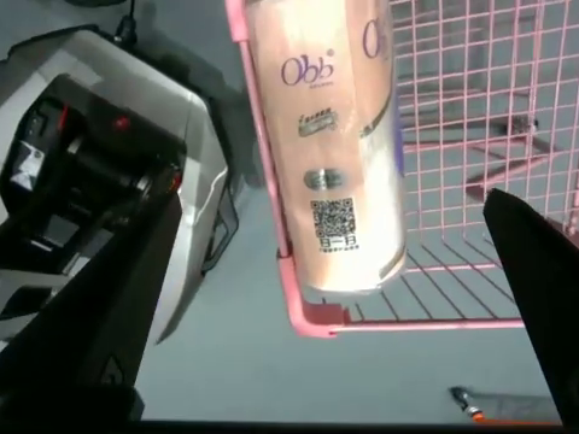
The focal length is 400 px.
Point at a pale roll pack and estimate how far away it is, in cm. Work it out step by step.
Position in the image: (332, 144)
Opposite edges: (270, 148), (394, 140)
Apparent size = √((394 − 270)² + (148 − 140)²) = 124 px
Actual size ≈ 7.9 cm
Distance from the camera = focal length × actual size / apparent size = 400 × 7.9 / 124 = 25.5 cm
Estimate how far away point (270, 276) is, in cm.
109.6
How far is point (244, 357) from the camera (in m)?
1.240
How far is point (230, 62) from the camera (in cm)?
85.7
